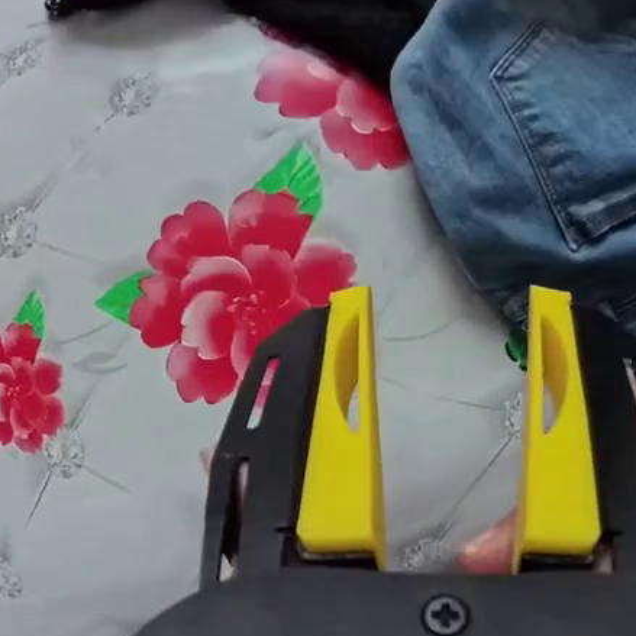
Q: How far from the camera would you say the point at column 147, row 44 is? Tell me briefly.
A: 11.6 inches, roughly.
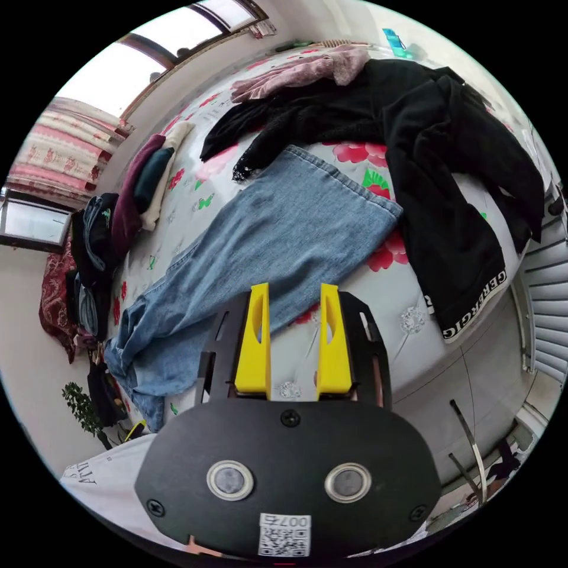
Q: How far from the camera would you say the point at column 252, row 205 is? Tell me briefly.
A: 11.7 inches, roughly.
